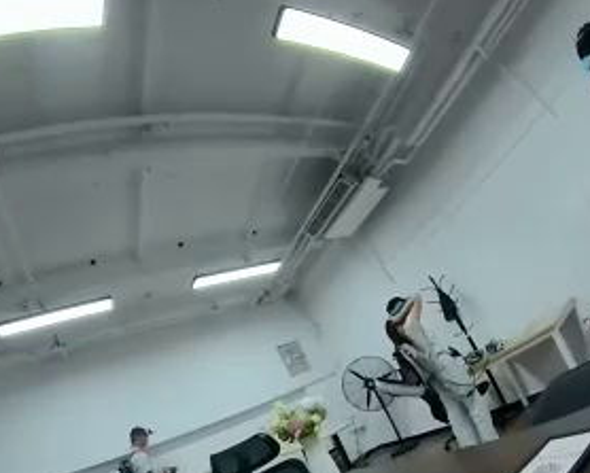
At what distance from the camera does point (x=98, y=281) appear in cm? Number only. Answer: 293
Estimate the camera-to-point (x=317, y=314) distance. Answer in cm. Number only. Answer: 528
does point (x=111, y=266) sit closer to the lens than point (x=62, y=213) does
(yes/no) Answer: no
